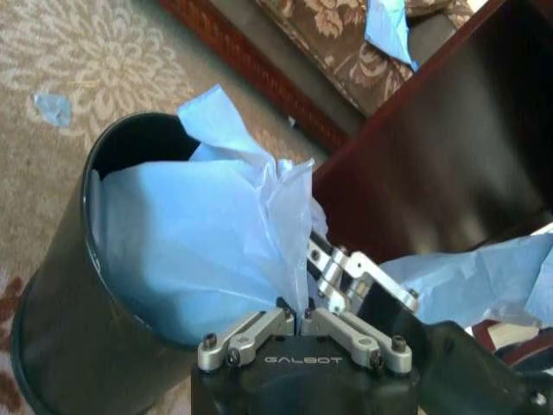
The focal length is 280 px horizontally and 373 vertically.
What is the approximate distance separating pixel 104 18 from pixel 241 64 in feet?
1.22

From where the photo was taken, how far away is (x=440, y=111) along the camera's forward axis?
0.59 m

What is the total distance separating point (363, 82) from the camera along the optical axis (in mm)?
942

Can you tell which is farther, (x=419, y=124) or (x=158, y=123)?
(x=419, y=124)

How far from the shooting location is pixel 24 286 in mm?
380

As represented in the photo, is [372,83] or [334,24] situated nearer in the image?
[334,24]

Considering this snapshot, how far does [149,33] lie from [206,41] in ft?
0.52

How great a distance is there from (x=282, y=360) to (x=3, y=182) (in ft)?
1.65

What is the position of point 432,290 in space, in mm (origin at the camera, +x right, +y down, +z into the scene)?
(223, 88, 413)

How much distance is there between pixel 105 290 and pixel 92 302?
1.07 inches

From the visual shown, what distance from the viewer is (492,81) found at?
1.782 feet

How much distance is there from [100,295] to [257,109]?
90.2 centimetres

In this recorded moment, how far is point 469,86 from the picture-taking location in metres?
0.56

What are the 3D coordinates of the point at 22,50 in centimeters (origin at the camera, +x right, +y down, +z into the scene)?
(-46.9, -21.7, 50.8)

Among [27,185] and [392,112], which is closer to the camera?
[27,185]

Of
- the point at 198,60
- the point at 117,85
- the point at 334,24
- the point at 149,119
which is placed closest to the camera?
the point at 149,119

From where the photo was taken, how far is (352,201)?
718 mm

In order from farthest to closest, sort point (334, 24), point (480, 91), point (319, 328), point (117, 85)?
point (334, 24)
point (117, 85)
point (480, 91)
point (319, 328)

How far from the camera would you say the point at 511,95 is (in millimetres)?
541

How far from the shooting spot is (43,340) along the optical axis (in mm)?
314

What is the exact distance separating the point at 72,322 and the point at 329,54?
0.79 meters

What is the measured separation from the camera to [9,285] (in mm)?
369

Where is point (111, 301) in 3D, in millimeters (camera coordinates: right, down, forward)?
(-145, 58, 238)
